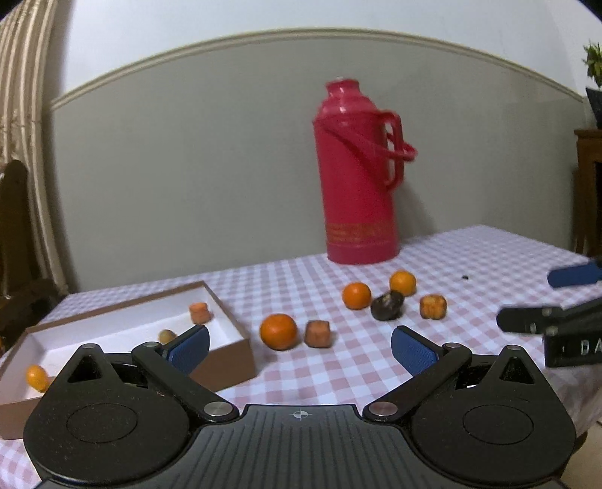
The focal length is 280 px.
Quick one: depth of the brown box at column 226, row 360?
(1) 23.8cm
(2) 11.2cm
(3) 5.2cm
-> 1
Of the point at column 153, row 178 and the point at column 341, row 180, which lies nearer to the camera?
(1) the point at column 153, row 178
(2) the point at column 341, row 180
-> 2
Can you tell how far the point at column 76, row 250 is from the camera?
(1) 58.6cm
(2) 111.6cm
(3) 30.7cm
-> 1
please estimate depth for the point at column 182, row 59
(1) 50.6cm
(2) 92.0cm
-> 1
Less than 28cm from the camera: is that where the point at column 336, row 213 is?
(1) Yes
(2) No
-> 2
How far off is the point at column 109, row 223 from whoever took this picture?
(1) 280.1cm
(2) 26.7cm
(3) 127.9cm
(4) 58.4cm
-> 4
Would you say the point at column 262, row 152 sits under 100cm away from the camera?
(1) Yes
(2) No
-> 1
